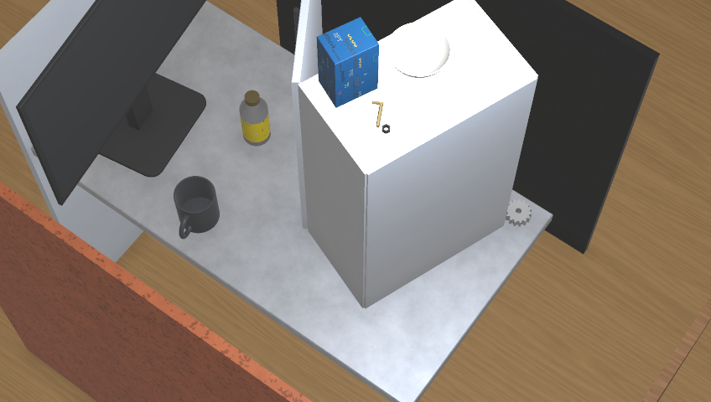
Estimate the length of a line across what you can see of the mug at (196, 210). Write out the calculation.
True size ≈ 11.3 cm
Endpoints: (192, 176), (200, 232)
Size in the image = √((200 - 192)² + (232 - 176)²) = 57 px
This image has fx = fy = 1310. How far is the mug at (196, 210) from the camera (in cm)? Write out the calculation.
Depth = focal length × true size / size in the image = 1310 × 11.3 / 57 = 259.7 cm
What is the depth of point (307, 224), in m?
2.58
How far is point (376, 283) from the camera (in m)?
2.45
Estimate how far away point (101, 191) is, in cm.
264.4
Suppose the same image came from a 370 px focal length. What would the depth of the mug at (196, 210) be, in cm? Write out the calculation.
Depth = focal length × true size / size in the image = 370 × 11.3 / 57 = 73.4 cm
